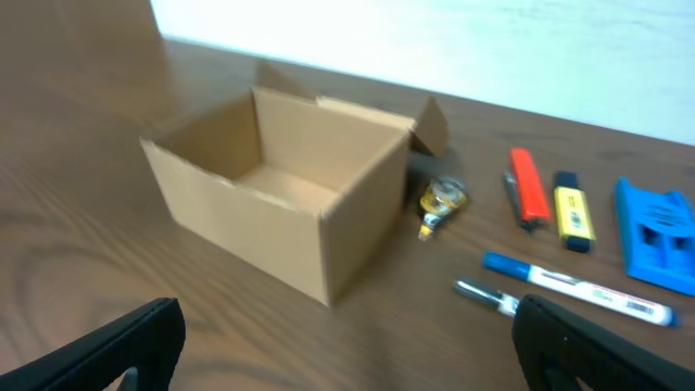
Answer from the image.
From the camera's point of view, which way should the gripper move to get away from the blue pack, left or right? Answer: left
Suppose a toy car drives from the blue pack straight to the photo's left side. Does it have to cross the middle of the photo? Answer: yes
